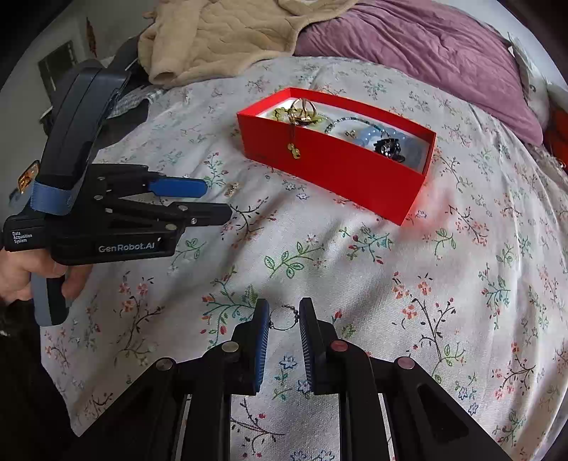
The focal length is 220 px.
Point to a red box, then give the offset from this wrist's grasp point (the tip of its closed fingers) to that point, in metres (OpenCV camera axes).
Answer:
(340, 170), offset (0.044, -0.101, 0.036)

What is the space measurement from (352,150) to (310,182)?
59 millimetres

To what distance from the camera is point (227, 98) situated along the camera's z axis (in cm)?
34.1

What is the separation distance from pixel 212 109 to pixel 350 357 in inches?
15.87

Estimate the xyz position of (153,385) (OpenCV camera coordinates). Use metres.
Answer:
(-0.043, 0.045, 0.052)

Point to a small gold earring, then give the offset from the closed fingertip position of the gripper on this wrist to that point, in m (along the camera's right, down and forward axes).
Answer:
[231,188], offset (-0.053, -0.095, 0.072)

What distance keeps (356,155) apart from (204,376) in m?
0.162

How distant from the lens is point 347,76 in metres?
0.296

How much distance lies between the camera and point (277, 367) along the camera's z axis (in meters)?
0.116

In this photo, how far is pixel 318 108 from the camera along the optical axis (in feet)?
0.688

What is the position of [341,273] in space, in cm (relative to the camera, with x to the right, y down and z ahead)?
(3.8, 1.6, 14.5)

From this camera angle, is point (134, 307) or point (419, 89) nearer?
point (134, 307)

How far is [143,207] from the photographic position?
0.370 feet

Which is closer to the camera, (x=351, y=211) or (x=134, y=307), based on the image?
(x=134, y=307)

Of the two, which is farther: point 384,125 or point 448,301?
point 384,125

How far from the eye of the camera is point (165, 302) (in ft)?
0.458

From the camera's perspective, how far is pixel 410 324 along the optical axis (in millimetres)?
120

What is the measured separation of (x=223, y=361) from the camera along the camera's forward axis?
0.224 ft

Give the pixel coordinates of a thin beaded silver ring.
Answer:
[284, 317]

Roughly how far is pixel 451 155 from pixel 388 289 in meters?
0.223
